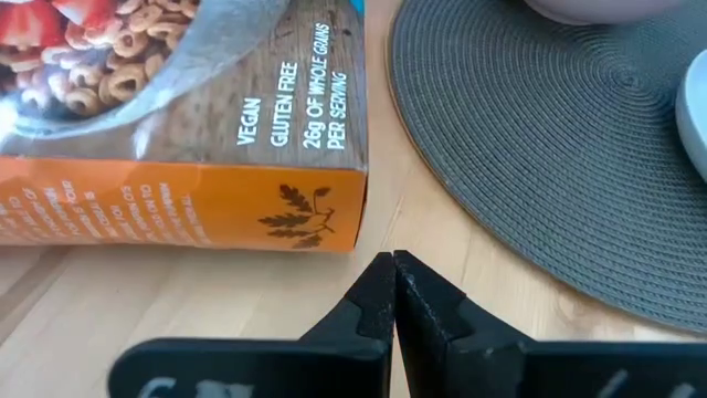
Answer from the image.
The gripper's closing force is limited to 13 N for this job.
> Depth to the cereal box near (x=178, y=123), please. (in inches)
5.1 inches.
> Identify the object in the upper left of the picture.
It is a cereal box with a bowl of ring-shaped cereal pictured on it.
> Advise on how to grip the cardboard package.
Grip it gently to avoid crushing it.
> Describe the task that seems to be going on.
The gripper seems to be handling breakfast items on a table, possibly about to pick up the cereal box.
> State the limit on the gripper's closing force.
The closing force is limited to 13 N.
